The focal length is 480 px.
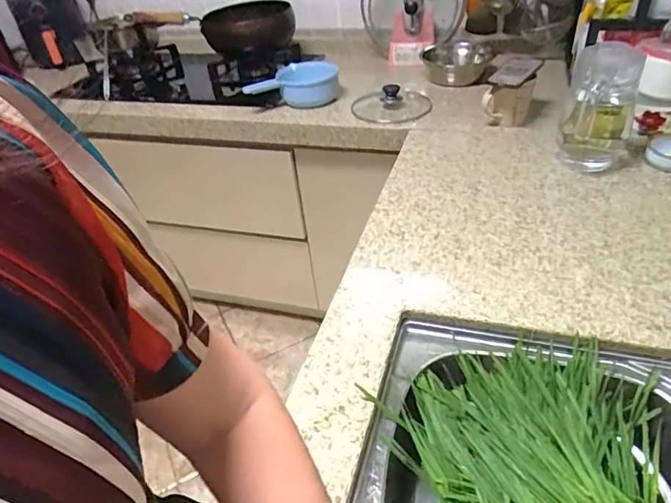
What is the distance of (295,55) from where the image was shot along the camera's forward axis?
1.55 metres

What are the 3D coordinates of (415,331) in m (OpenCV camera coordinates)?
(0.114, 0.114, 0.682)

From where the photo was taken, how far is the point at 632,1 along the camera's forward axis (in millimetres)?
1116

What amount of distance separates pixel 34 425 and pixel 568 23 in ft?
5.05

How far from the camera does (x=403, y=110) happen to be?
1190 mm

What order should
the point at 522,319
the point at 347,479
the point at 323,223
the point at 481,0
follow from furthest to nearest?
the point at 323,223
the point at 481,0
the point at 522,319
the point at 347,479

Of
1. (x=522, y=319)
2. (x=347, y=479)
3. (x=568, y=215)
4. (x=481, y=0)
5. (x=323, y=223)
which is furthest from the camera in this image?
(x=323, y=223)

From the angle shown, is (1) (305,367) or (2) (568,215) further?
(2) (568,215)

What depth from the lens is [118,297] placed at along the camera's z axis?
228 mm

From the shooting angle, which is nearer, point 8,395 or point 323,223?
point 8,395

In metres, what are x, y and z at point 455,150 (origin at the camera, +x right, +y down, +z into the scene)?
(0.264, -0.221, 1.050)

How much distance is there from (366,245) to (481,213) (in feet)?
0.71

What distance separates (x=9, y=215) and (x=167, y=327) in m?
0.10

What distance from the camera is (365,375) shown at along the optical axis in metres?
0.59

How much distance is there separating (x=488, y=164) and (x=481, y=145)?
0.361 feet

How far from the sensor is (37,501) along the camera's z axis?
17.3 cm

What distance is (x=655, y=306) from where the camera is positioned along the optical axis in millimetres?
633

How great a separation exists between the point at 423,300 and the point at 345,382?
0.574ft

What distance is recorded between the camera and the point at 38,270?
0.19 m

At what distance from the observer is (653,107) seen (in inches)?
36.83

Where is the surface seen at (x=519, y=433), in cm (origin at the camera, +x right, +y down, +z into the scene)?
(22.2, 22.0, 57.6)

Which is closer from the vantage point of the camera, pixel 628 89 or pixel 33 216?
pixel 33 216

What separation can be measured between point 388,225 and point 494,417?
1.195 ft
